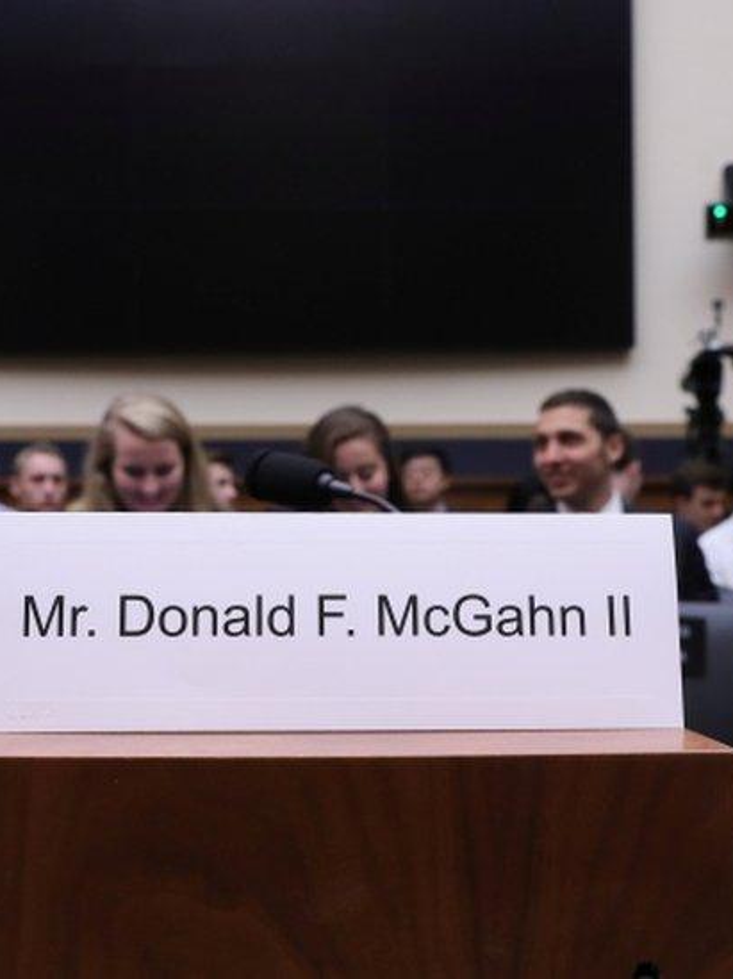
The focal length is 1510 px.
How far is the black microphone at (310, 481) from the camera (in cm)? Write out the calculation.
Edge pixels: (241, 480), (399, 510)
Actual span across the view ≈ 13.8 cm
Span in the image = √((399 - 241)² + (510 - 480)²) = 161 px
Distance from the camera = focal length × actual span / span in the image = 1510 × 13.8 / 161 = 129.4 cm
